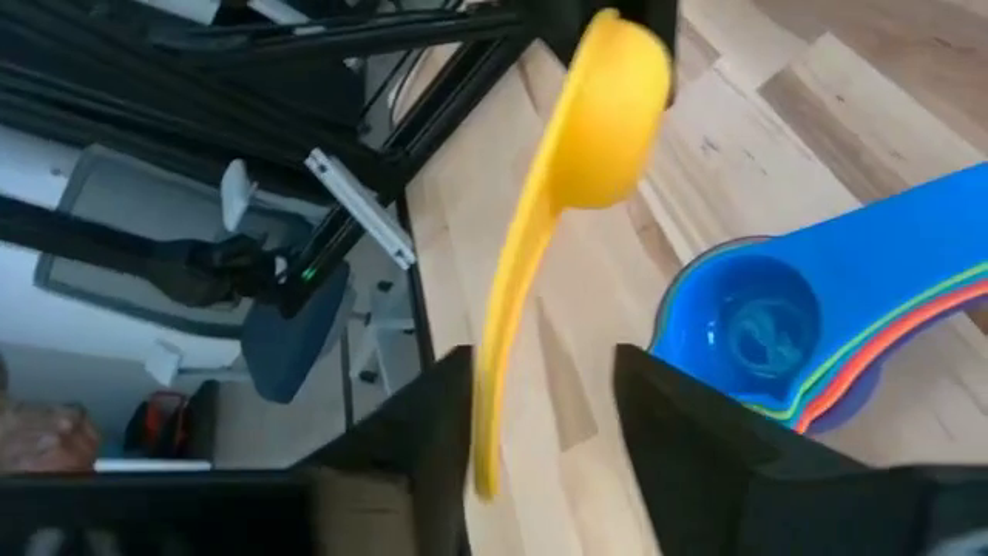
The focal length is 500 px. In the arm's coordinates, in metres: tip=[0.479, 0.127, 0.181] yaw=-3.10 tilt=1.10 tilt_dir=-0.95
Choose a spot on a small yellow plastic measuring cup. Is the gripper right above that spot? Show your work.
Small yellow plastic measuring cup: pixel (592, 156)
Going straight down, the gripper lands at: (551, 365)
Offset right in the picture: about 0.014 m
Offset up in the picture: about 0.051 m
Picture right, in the arm's axes = (cos(yaw), sin(yaw)) = (cos(-3.10), sin(-3.10)) = (-0.999, -0.042)
Picture up, in the arm's axes = (-sin(yaw), cos(yaw)) = (0.042, -0.999)
Move = offset right * picture right + offset up * picture up = 0.014 * (-0.999, -0.042) + 0.051 * (0.042, -0.999) = (-0.012, -0.052) m
New position = tip + move = (0.479, 0.127) + (-0.012, -0.052) = (0.467, 0.075) m
Distance to move = sqrt((-0.012)^2 + (-0.052)^2) = 0.053 m
Lined up (within 0.02 m)? 0.053 >= 0.02, so no
